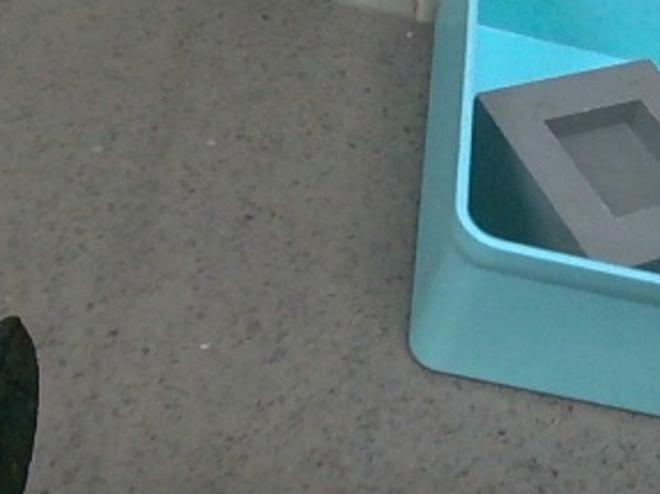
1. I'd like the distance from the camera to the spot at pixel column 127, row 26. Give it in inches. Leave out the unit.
18.3
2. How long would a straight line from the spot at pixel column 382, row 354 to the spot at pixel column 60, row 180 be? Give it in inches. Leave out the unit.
6.2
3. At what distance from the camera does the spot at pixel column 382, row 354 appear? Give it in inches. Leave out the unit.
14.8
